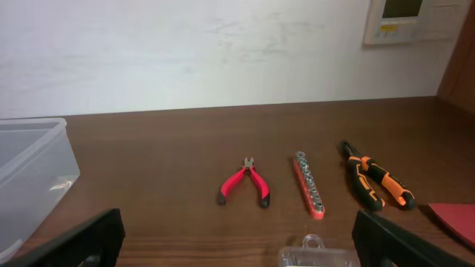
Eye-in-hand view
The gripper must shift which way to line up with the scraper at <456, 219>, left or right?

Right.

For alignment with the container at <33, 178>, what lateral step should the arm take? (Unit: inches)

9.7 inches left.

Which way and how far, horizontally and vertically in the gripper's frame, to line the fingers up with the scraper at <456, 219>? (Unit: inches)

10.1 inches right, then 5.4 inches down.

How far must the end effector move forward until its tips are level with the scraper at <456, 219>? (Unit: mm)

141 millimeters.

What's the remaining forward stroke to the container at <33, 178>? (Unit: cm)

16.7 centimeters.

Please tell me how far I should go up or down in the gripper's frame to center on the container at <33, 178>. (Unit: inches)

3.9 inches down.

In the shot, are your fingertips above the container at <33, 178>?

No.

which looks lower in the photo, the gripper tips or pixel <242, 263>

Pixel <242, 263>.

